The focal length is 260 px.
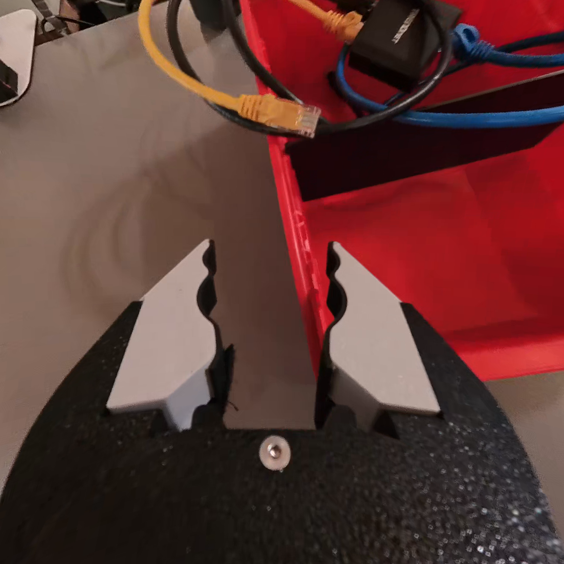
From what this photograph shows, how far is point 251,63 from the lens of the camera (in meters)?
0.13

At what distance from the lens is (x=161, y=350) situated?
73 millimetres

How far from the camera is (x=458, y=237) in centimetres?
21.2

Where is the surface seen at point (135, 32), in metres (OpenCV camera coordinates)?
(-0.184, -0.315, 0.309)

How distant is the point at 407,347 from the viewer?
0.08m

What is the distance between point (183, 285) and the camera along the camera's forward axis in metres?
0.10

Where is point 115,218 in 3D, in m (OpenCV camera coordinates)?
(-0.170, -0.066, 0.260)

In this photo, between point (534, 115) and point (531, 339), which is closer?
point (534, 115)

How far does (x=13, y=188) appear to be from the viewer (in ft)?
0.94

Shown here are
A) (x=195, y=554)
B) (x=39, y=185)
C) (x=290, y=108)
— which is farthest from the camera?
(x=39, y=185)

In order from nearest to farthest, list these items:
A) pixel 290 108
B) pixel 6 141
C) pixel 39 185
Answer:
pixel 290 108 → pixel 39 185 → pixel 6 141

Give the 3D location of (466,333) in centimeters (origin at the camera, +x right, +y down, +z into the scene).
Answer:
(13.2, 3.6, 19.8)

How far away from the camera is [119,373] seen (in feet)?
0.22

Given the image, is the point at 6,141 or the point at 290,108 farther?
the point at 6,141

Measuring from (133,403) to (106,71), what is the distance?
417 millimetres

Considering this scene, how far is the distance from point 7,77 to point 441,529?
53.4cm

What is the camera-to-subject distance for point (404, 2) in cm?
16.5

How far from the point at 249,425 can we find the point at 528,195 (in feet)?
0.92

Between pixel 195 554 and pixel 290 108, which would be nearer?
pixel 195 554

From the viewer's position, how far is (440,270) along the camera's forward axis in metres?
0.21

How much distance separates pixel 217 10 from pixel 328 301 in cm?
35.3

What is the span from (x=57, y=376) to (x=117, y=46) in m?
0.39
